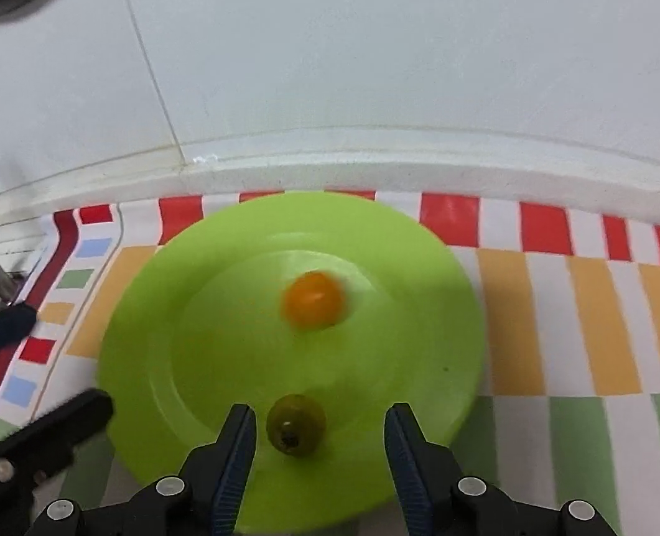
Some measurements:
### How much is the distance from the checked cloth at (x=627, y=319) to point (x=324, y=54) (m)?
0.261 m

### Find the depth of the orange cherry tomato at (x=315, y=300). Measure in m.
0.205 m

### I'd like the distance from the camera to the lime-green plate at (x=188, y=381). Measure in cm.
19.6 cm

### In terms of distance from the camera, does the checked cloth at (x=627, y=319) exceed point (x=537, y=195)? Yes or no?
no

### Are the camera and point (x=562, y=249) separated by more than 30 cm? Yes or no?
no

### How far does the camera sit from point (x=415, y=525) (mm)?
71 mm

